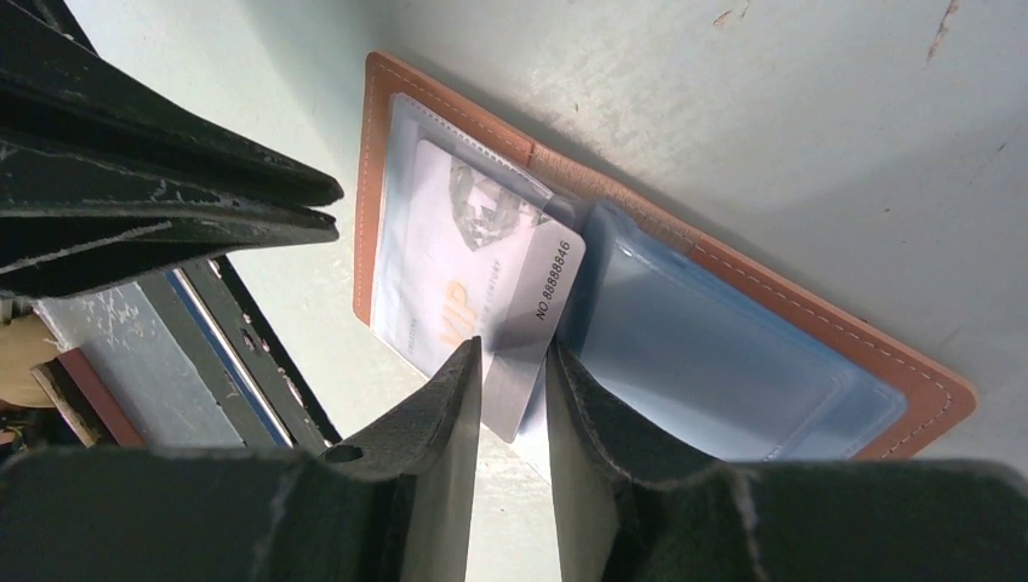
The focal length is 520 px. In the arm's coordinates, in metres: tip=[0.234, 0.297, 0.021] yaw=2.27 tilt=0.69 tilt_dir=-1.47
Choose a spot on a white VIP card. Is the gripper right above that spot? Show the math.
White VIP card: at (477, 272)
Where the gripper would land: (514, 348)
Gap right in the image ≈ -0.012 m
Gap up in the image ≈ 0.022 m
Image right, in the arm's axes = (cos(yaw), sin(yaw)) = (cos(2.27), sin(2.27)) = (-0.644, 0.765)
Image up, in the arm's axes = (-sin(yaw), cos(yaw)) = (-0.765, -0.644)
Move = gap right × image right + gap up × image up = -0.012 × (-0.644, 0.765) + 0.022 × (-0.765, -0.644) = (-0.009, -0.023) m
New position = tip + move = (0.234, 0.297) + (-0.009, -0.023) = (0.225, 0.274) m
Distance to move = √((-0.009)² + (-0.023)²) = 0.025 m
Lined up (within 0.02 m)? 0.025 ≥ 0.02, so no
